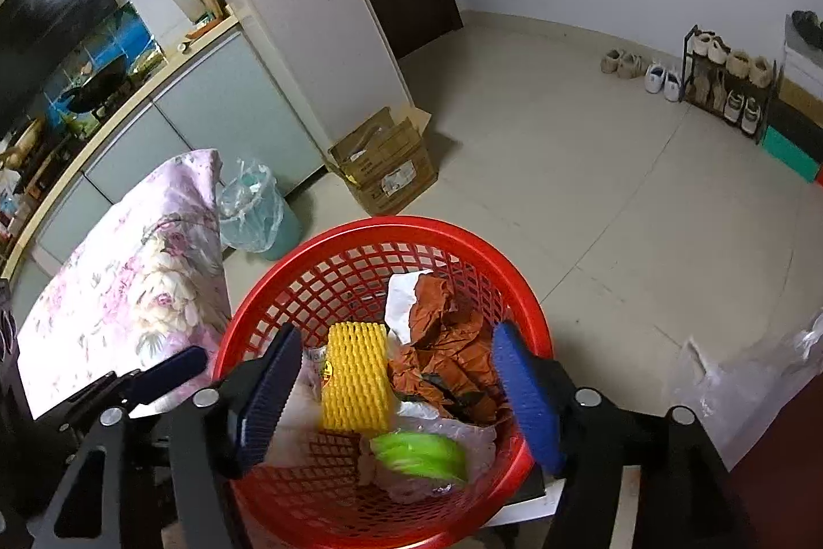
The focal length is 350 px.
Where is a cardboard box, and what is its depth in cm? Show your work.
Position in the image: (383, 160)
Edge pixels: (350, 191), (423, 132)
Apparent span = √((423 − 350)² + (191 − 132)²) = 94 px
Physical span ≈ 29.0 cm
Depth = focal length × physical span ÷ apparent span = 350 × 29.0 ÷ 94 = 108.0 cm
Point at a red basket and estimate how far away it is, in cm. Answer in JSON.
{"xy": [332, 279], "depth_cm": 26.0}
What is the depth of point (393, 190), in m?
1.118
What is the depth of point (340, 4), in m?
0.836
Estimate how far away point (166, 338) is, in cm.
22.8
